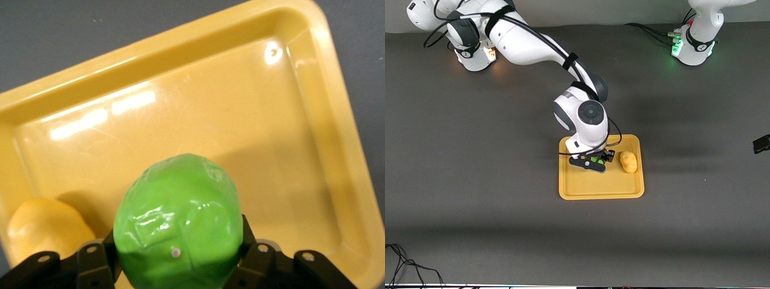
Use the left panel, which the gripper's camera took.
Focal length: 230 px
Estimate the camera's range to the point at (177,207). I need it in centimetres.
It's roughly 11.1 centimetres from the lens.

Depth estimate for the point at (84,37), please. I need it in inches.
8.8 inches from the camera.

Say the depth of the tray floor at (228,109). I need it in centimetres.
About 22.1 centimetres from the camera.

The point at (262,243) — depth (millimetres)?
It's 115 millimetres away.

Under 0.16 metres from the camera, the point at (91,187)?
Nope.

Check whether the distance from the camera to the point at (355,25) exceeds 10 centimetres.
Yep.

